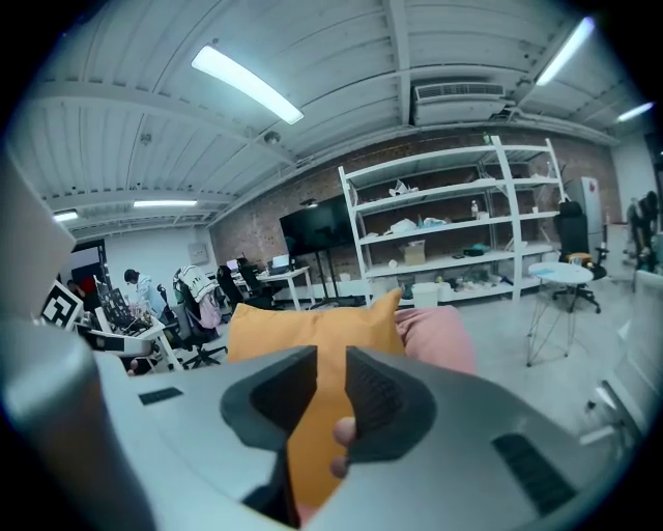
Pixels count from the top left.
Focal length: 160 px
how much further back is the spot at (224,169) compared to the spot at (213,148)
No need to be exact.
0.6 meters
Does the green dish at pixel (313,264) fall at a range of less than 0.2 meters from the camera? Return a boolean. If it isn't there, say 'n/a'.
n/a
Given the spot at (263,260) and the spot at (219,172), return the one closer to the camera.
the spot at (219,172)
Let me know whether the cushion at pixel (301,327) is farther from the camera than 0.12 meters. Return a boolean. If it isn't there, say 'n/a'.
true
